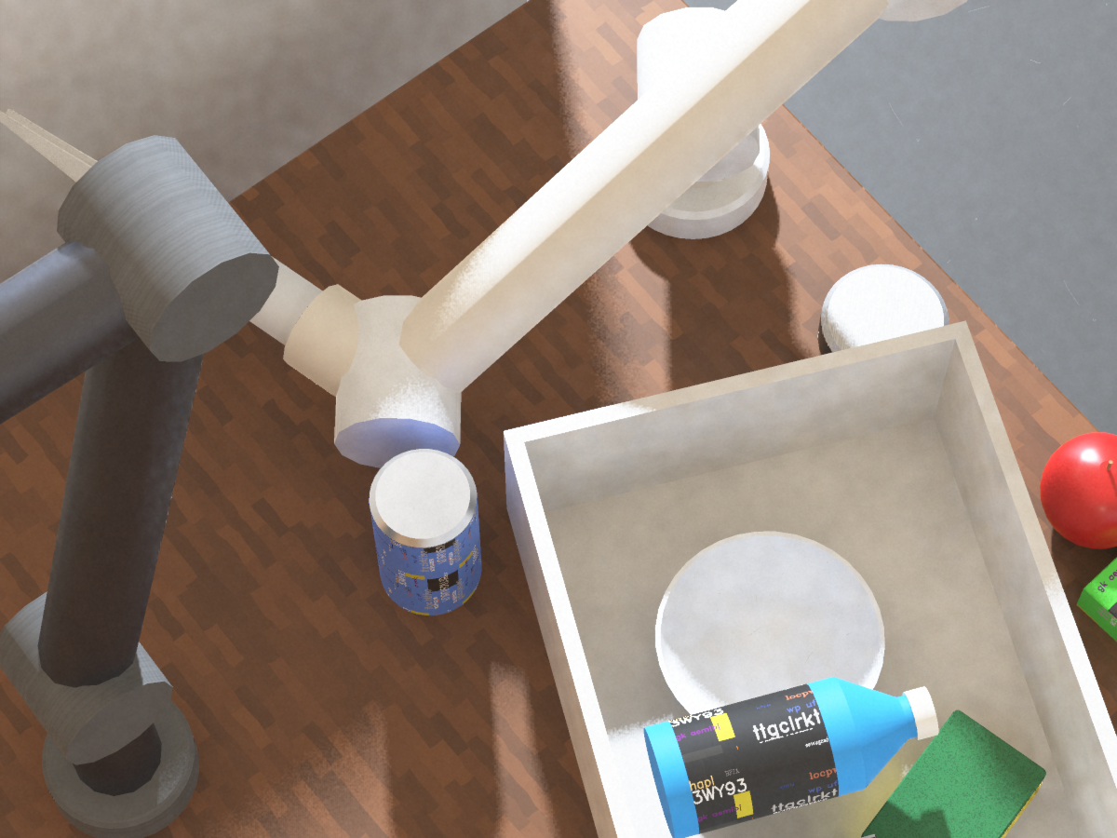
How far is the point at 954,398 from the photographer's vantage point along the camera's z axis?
6.128 ft

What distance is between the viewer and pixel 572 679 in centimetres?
173.6

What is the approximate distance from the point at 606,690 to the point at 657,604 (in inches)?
2.65

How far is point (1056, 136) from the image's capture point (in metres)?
2.936

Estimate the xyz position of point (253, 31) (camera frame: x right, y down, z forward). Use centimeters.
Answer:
(-22.2, -28.2, 212.5)

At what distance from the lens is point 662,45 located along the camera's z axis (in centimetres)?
190.2

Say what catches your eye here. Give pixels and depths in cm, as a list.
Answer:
- can (426, 531): 177.3 cm
- bowl (765, 621): 187.1 cm

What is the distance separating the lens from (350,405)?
6.007ft

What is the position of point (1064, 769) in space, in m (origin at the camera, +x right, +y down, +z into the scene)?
(0.314, 0.218, 1.815)

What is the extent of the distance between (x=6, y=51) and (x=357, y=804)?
55.2 cm

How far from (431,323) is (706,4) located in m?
1.254

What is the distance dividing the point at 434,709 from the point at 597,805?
5.45 inches

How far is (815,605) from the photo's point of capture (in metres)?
1.866

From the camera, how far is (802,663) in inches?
73.17

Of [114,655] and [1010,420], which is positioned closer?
[114,655]

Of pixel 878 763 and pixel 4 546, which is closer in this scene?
pixel 878 763

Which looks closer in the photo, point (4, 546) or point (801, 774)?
point (801, 774)

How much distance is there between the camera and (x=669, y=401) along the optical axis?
1.812 meters
